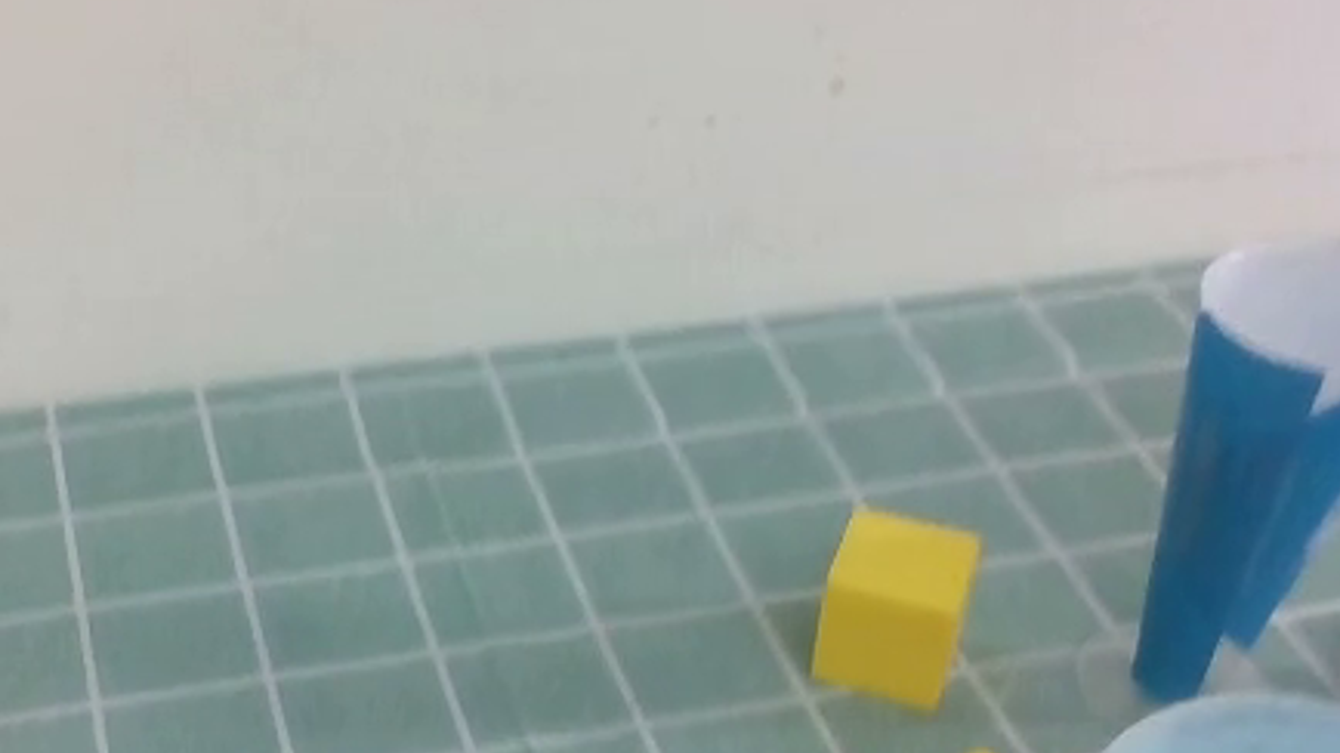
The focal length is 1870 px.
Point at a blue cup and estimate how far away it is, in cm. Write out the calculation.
Location: (1307, 331)
Edges: (1255, 641), (1327, 247)
Size in the image = sqrt((1327 - 1255)**2 + (641 - 247)**2) = 401 px
True size ~ 10.8 cm
Depth = focal length * true size / size in the image = 1870 * 10.8 / 401 = 50.4 cm
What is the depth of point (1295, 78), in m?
0.678
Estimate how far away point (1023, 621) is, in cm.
56.3
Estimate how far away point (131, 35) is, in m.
0.568
